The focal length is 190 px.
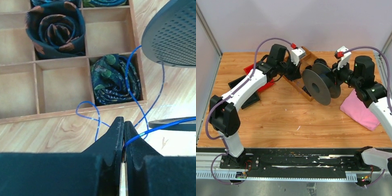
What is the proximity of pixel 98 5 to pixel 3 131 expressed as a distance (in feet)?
0.884

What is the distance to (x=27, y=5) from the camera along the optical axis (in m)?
0.374

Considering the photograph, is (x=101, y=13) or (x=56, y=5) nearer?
(x=56, y=5)

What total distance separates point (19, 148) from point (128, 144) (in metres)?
0.302

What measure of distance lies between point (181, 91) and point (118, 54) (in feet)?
0.520

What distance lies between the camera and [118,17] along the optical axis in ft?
1.182

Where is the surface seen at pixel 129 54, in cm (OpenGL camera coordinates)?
(5.4, 7.4, -31.9)

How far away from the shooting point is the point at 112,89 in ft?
1.013

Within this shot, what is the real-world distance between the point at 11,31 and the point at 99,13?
0.163m

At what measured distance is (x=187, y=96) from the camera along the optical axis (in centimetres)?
35.9

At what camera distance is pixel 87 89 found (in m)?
0.357

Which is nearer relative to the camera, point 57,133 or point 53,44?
point 53,44

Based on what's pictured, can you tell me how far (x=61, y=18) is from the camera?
0.319 metres

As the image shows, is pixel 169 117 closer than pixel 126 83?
No

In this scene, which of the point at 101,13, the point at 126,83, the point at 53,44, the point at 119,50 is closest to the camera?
the point at 126,83

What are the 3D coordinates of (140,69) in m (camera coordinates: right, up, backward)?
(0.072, 0.048, -0.316)

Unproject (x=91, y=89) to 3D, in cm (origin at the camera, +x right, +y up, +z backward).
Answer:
(-0.9, 1.3, -31.1)

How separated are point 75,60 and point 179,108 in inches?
8.47

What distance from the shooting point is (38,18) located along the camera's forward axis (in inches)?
12.11

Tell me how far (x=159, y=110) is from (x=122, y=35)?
6.38 inches

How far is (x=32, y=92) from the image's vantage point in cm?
35.6

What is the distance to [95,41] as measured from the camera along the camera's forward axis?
1.206ft

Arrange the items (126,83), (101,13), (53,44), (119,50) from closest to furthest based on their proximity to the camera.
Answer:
1. (126,83)
2. (53,44)
3. (101,13)
4. (119,50)
